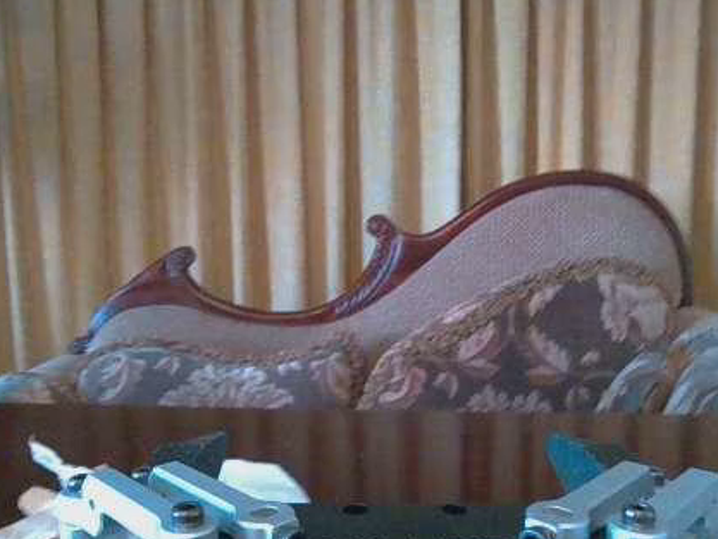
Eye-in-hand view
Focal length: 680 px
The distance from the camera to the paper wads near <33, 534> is 0.40m.
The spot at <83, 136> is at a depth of 2.42m.
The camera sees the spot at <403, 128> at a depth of 2.31m.
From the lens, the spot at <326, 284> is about 2.39m away.
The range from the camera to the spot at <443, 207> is 2.27m.
